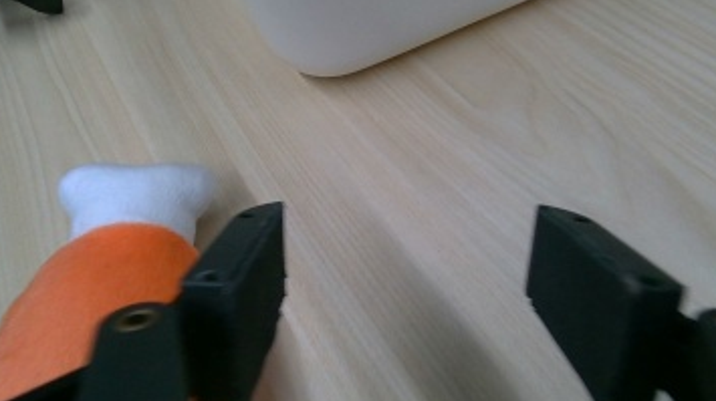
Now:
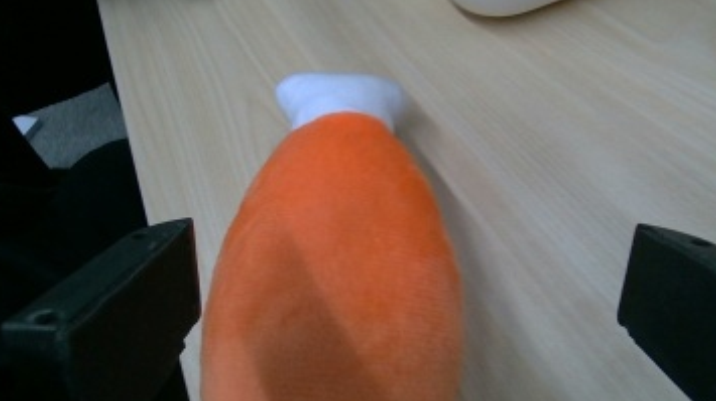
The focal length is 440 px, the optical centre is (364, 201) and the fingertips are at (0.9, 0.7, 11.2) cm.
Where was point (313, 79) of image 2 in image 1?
[96, 175]
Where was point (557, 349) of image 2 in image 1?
out of view
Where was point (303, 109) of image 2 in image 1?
[80, 215]
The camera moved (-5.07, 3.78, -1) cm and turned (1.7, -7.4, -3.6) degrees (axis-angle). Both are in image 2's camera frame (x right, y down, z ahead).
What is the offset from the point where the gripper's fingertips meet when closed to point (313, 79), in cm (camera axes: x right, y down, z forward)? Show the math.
Same point in image 1: (96, 175)
Lens distortion: small
With the camera's turn undone = (96, 175) rotated by (-1.7, 7.4, 3.6) degrees = (171, 175)
Parallax in x = 171 - 313 = -142 px
Pixels from centre = 171 - 364 = -193 px
Depth = (focal length * move right - pixels from centre * move ahead) / parallax = (440 * (-5.07) - (-193) * (-1)) / (-142) = (-2230.8 - 193) / (-142) = -2423.8 / (-142) = 17.1 cm
Right of the camera = (x - centre x) * depth / focal length = (313 - 364) * 17.1 / 440 = -2.0 cm
Down from the camera = (y - centre y) * depth / focal length = (79 - 201) * 17.1 / 440 = -4.7 cm
From the fingertips = (right, down, depth) - fingertips = (-2.0, -4.7, 17.1) - (0.9, 0.7, 11.2) = (-2.9, -5.4, 5.9) cm
Is that point where the fingertips would close? no
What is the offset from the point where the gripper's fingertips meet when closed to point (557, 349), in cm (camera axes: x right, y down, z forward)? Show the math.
Same point in image 1: out of view, so can't triangulate
Depth by eye ~ 13.4 cm
Right of the camera = (x - centre x) * depth / focal length = (557 - 364) * 13.4 / 440 = 5.9 cm
Down from the camera = (y - centre y) * depth / focal length = (349 - 201) * 13.4 / 440 = 4.5 cm
From the fingertips = (right, down, depth) - fingertips = (5.9, 4.5, 13.4) - (0.9, 0.7, 11.2) = (5.0, 3.8, 2.2) cm
Is that point where the fingertips would close? no
